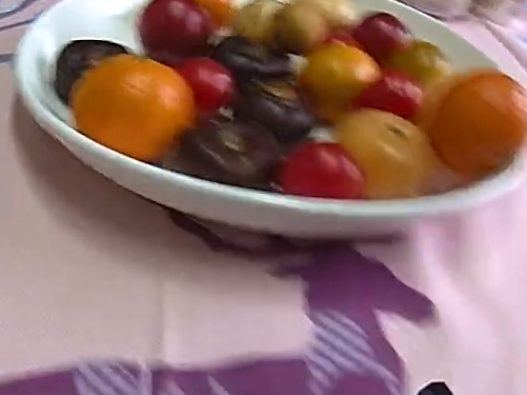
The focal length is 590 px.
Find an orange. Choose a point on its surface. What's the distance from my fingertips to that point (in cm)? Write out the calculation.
Where the fingertips would meet: pixel (198, 389), depth ≈ 13.1 cm
Orange: pixel (131, 106), depth ≈ 21.5 cm
Forward = object depth − fingertip depth = 21.5 − 13.1 = 8.4 cm
Right of the fingertips ≈ -2.5 cm
Down from the fingertips ≈ -8.4 cm
Straight-line distance = √(forward² + right² + down²) = √(8.4² + (-2.5)² + (-8.4)²) = 12.1 cm
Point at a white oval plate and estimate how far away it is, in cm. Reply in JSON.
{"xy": [105, 11], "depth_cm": 31.8}
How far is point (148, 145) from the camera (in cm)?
21.9
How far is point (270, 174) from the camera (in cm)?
21.6
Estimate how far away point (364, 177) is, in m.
0.21
